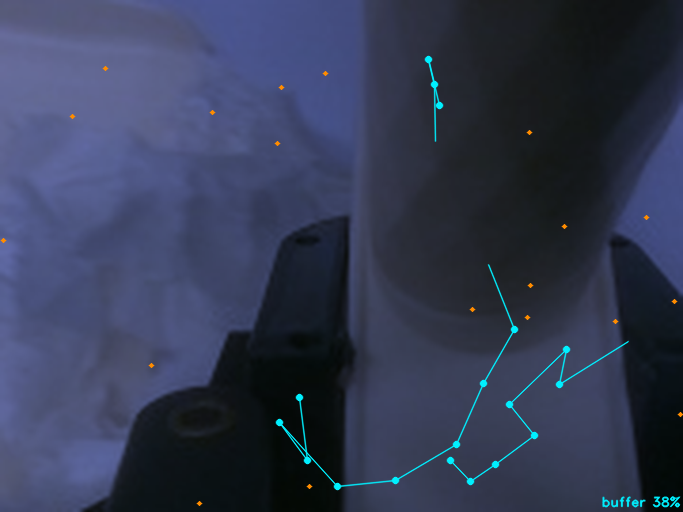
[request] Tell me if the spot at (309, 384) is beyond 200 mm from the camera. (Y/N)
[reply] N.
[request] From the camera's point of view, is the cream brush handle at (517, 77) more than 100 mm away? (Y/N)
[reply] N.
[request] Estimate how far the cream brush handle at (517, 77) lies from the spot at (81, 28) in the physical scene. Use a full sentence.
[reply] Measured point to point, the spot at (81, 28) and the cream brush handle at (517, 77) are 176 mm apart.
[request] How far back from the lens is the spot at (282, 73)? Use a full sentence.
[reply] From where the picture was taken, the spot at (282, 73) is about 202 mm away.
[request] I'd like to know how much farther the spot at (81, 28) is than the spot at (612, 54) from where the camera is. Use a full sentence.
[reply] The spot at (81, 28) is farther from the camera than the spot at (612, 54) by 155 mm.
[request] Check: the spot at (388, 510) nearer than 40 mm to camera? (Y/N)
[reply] N.
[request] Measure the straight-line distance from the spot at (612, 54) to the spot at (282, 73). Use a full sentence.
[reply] The spot at (612, 54) and the spot at (282, 73) are 158 mm apart.
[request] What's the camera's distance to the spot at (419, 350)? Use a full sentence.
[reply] The distance between the lens and the spot at (419, 350) is 83 mm.
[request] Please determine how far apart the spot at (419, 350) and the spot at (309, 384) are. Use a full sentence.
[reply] The direct distance between the spot at (419, 350) and the spot at (309, 384) works out to 12 mm.
